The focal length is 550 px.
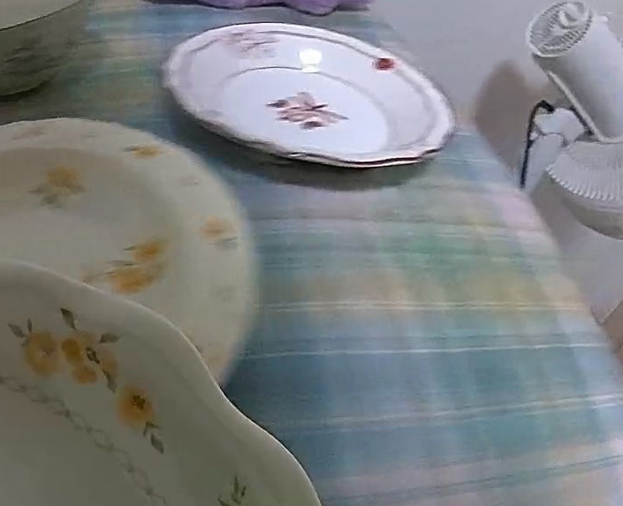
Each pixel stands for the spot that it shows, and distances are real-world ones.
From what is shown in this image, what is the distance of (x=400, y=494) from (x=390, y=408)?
0.119ft

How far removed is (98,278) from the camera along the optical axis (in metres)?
0.218

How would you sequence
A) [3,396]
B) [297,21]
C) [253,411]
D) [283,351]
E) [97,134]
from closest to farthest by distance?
[3,396]
[253,411]
[283,351]
[97,134]
[297,21]

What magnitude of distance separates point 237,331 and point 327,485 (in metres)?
0.065

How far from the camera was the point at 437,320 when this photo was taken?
25.2 cm

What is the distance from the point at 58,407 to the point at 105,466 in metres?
0.018

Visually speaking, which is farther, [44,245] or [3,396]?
[44,245]

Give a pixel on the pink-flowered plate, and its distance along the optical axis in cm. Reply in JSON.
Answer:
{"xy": [309, 95], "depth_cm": 36.4}

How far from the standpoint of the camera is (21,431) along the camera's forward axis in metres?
0.108

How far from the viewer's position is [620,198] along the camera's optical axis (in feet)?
1.785

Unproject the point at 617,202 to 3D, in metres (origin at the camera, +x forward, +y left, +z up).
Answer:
(0.546, -0.346, 0.078)

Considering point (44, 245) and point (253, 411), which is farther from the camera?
point (44, 245)

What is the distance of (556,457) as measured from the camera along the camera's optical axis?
216mm

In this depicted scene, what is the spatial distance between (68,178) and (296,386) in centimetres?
14.6

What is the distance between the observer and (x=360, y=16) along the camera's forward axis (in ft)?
1.701

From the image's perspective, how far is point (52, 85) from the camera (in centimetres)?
34.2

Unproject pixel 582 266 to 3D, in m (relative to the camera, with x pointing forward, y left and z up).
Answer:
(1.118, -0.610, 0.008)

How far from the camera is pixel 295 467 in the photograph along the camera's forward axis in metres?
0.094
